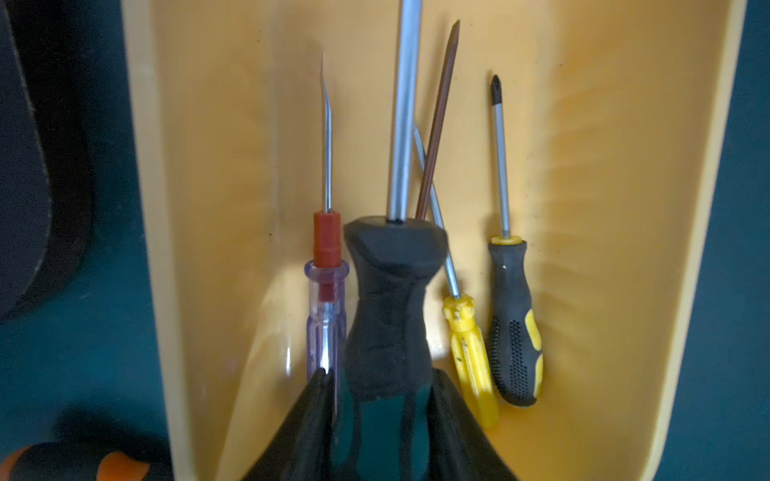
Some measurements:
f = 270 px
Input: How much distance separates the camera from the black-and-yellow screwdriver at (514, 338) (centimeters)?
Output: 13.5 cm
Input: How far should you strafe to line up with the storage box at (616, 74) (centimeters)?
Output: 9.2 cm to the right
Input: What is the forward (approach-axis) distance from the jaw tips to the storage box (centimeters)?
Output: 5.8 cm
Input: Where does the black-and-yellow screwdriver at (514, 338) sit laterally compared with the fingertips (centimeters)?
Output: 6.6 cm to the right
Input: From the wrist camera's point of view, how high or low is the storage box relative to the gripper's aim (centimeters)?
Output: 9.3 cm up
